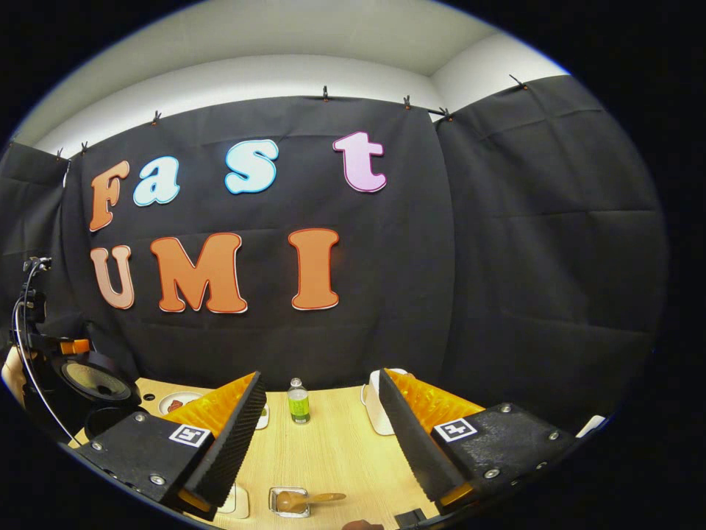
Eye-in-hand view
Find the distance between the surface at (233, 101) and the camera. Approximately 0.675 meters.
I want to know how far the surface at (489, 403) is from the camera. Approximately 0.637 meters.
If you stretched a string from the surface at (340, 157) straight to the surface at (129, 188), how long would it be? Approximately 0.874 meters.
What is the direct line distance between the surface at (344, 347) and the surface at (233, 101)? Approximately 1.246 meters.
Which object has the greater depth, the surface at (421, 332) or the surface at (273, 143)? The surface at (421, 332).
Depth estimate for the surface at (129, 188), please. Approximately 0.574 meters.
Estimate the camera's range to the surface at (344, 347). Approximately 0.828 meters.
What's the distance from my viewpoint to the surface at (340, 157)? Approximately 0.780 meters.
